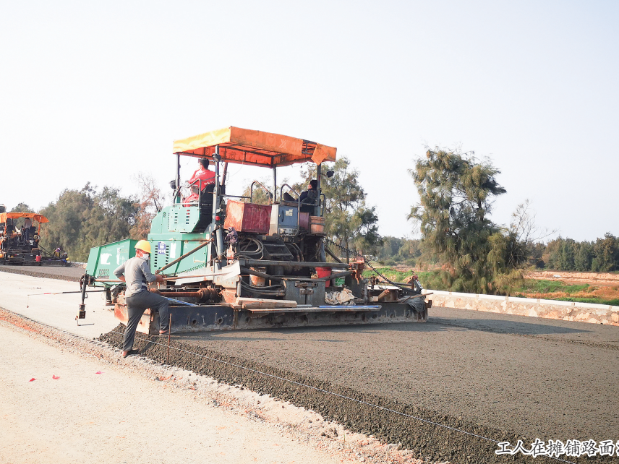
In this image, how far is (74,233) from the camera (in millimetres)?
44973

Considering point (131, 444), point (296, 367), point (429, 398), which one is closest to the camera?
point (131, 444)

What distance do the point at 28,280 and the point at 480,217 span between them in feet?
54.7

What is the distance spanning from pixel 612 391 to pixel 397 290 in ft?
16.4

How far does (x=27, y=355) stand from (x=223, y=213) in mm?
3723

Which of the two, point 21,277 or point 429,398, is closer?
point 429,398

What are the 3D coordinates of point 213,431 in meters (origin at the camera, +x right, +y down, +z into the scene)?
(-0.73, 1.53, 4.17)

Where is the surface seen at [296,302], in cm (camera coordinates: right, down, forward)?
(-19, 107, 832)

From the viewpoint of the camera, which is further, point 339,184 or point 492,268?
point 339,184

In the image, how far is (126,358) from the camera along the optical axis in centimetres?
649

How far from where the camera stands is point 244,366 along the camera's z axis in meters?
5.69

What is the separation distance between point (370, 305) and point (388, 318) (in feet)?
1.82

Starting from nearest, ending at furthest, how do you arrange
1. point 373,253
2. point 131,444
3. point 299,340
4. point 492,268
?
1. point 131,444
2. point 299,340
3. point 492,268
4. point 373,253

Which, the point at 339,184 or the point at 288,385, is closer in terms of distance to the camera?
the point at 288,385

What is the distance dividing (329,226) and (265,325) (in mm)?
16343

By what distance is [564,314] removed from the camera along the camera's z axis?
1149cm

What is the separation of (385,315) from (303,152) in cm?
322

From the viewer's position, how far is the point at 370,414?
4.22 metres

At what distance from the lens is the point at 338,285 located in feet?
35.0

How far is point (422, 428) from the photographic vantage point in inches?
154

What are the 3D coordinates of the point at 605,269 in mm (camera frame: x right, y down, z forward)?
(23797, 2997, 45108)

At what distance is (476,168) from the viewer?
20.7m

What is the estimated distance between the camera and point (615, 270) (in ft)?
145
